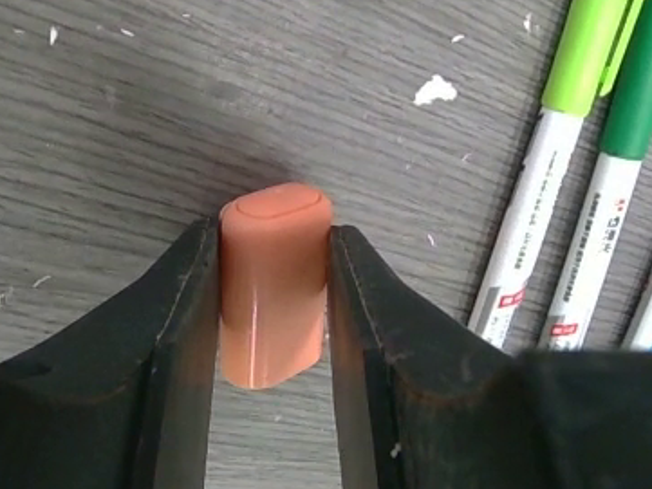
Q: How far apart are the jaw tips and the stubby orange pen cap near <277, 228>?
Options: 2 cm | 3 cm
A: 2 cm
